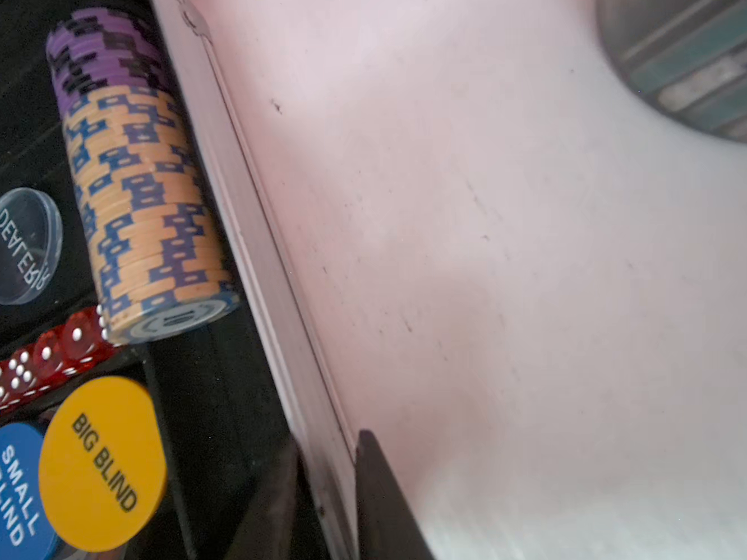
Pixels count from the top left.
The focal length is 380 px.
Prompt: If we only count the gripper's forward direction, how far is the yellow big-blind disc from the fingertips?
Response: The forward distance from the fingertips along the approach axis to the yellow big-blind disc is 16 millimetres.

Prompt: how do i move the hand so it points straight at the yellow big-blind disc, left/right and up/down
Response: In the wrist camera view, aligning the jaws with the yellow big-blind disc takes a move of 73 millimetres to the left and 25 millimetres down.

